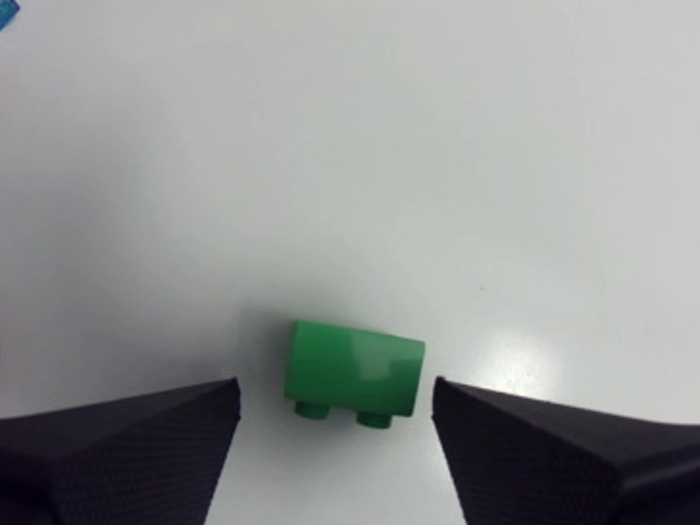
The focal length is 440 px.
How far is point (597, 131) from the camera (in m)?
0.149
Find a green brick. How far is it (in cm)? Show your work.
Position in the image: (354, 370)
Opposite edges: (285, 365), (418, 386)
Size in the image = √((418 - 285)² + (386 - 365)²) = 135 px
Actual size ≈ 3.2 cm
Distance = focal length × actual size / size in the image = 440 × 3.2 / 135 = 10.4 cm
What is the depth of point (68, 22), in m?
0.134
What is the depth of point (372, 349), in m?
0.102
